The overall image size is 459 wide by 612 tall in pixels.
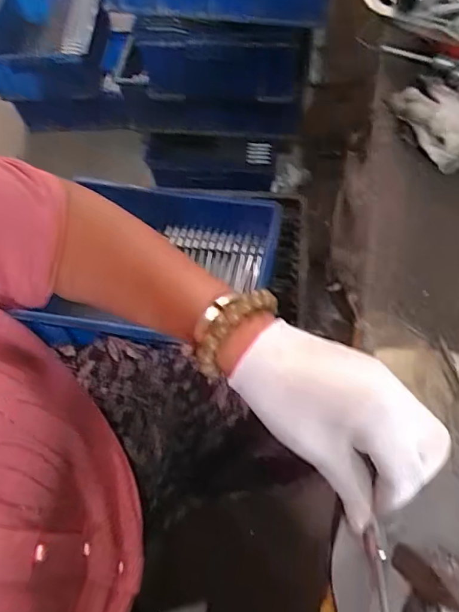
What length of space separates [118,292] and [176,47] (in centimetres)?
63.8

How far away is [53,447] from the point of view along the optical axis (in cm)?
34.4

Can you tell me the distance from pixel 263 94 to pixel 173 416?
647mm

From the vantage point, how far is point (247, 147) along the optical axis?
1.087 m

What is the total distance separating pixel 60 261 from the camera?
1.146 ft

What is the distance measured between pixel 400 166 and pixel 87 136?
1007 mm

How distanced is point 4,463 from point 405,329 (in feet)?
0.979

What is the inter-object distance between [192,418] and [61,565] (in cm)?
17.1

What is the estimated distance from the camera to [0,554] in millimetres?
286

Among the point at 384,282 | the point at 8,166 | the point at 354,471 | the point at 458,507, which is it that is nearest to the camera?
the point at 354,471

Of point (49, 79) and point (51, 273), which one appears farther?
point (49, 79)

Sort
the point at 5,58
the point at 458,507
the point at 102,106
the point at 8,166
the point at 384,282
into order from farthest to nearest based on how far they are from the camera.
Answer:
1. the point at 102,106
2. the point at 5,58
3. the point at 384,282
4. the point at 8,166
5. the point at 458,507

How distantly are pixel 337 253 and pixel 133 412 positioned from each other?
580mm

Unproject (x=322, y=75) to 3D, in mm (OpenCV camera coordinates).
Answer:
(269, -665, 1325)

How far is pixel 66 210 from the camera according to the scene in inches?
14.34

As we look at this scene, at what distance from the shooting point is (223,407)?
460mm

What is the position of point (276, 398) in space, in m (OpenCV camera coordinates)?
(0.028, 0.056, 0.289)

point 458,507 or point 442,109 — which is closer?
point 458,507

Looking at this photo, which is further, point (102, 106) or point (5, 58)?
point (102, 106)

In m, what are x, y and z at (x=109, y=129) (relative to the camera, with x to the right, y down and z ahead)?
(-0.313, -0.463, 1.214)

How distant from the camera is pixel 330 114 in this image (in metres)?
1.426

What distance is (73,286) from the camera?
1.159ft

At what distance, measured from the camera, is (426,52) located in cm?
50.8
